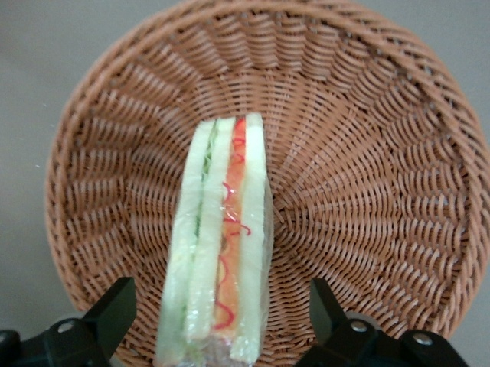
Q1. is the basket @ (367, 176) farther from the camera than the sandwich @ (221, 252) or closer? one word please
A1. Farther

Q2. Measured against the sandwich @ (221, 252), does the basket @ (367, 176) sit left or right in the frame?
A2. Right

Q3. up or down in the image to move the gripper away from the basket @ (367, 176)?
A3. Down

